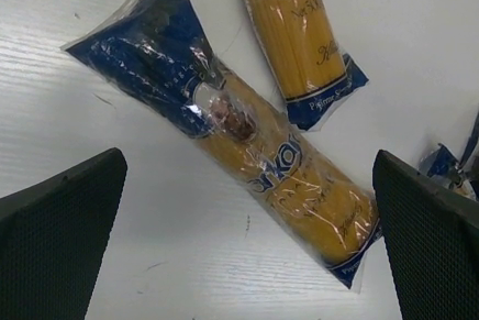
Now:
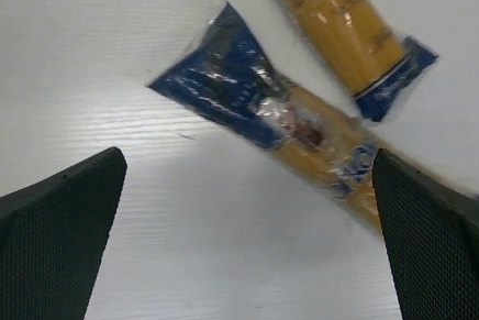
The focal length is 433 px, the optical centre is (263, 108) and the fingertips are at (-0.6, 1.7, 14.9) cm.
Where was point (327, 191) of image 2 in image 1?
[247, 184]
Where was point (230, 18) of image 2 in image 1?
out of view
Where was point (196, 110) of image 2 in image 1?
[119, 85]
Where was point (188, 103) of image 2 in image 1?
[112, 77]
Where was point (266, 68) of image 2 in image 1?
[204, 51]
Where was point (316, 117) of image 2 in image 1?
[248, 109]
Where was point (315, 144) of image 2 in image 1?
[244, 137]
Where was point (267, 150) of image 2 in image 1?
[193, 137]
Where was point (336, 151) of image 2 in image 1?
[263, 146]
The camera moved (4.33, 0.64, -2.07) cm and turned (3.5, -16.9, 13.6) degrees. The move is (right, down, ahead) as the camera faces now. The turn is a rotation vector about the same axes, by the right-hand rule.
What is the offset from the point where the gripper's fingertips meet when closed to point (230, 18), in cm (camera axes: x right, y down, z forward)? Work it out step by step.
Same point in image 1: out of view, so can't triangulate
Depth by eye ≈ 31.8 cm
Right of the camera = (x - centre x) * depth / focal length = (230 - 263) * 31.8 / 433 = -2.4 cm
Down from the camera = (y - centre y) * depth / focal length = (18 - 108) * 31.8 / 433 = -6.6 cm
Offset = (right, down, depth) - fingertips = (-2.4, -6.6, 31.8) - (-0.6, 1.7, 14.9) = (-1.8, -8.3, 16.9) cm
Between the fingers? no
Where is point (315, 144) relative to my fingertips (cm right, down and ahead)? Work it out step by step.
Same point in image 1: (244, 137)
Lens distortion: small
Corrected for the turn = (244, 137) rotated by (-3.5, 16.9, -13.6) degrees = (384, 153)
Parallax in x = 384 - 315 = 69 px
Pixels from centre = 384 - 263 = 121 px
Depth = (focal length * move right - pixels from centre * move ahead) / parallax = (433 * 4.33 - 121 * (-2.07)) / 69 = (1874.89 - (-250.47)) / 69 = 2125.36 / 69 = 30.8 cm
Right of the camera = (x - centre x) * depth / focal length = (315 - 263) * 30.8 / 433 = 3.7 cm
Down from the camera = (y - centre y) * depth / focal length = (144 - 108) * 30.8 / 433 = 2.6 cm
Offset = (right, down, depth) - fingertips = (3.7, 2.6, 30.8) - (-0.6, 1.7, 14.9) = (4.3, 0.9, 15.9) cm
Between the fingers? no
